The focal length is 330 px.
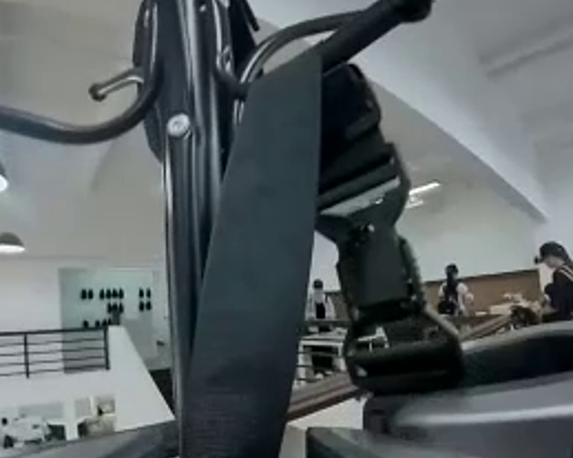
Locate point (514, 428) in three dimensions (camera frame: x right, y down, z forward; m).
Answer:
(0.069, 0.056, 0.080)

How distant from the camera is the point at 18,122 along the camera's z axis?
0.148 meters

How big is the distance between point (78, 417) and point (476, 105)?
7.056 meters

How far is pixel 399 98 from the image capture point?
4.914 ft

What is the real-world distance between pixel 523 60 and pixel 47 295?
7251 mm

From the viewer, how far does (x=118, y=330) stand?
18.115 feet

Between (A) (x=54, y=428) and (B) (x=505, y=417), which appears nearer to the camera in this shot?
(B) (x=505, y=417)

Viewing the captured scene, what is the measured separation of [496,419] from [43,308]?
6186 mm

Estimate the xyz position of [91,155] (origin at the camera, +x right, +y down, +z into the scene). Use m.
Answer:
(-2.463, -0.997, 3.837)

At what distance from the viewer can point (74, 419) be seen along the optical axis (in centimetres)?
456.4

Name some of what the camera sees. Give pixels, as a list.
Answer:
- strap (251, 363)

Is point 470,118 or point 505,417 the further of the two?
point 470,118

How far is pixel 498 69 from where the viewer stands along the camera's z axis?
312.2 centimetres

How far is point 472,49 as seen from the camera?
9.564 feet

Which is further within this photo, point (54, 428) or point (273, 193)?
point (54, 428)

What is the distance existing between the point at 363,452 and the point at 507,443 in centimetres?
5.1

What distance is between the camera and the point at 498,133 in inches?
113.41

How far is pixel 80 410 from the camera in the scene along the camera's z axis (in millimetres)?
4688
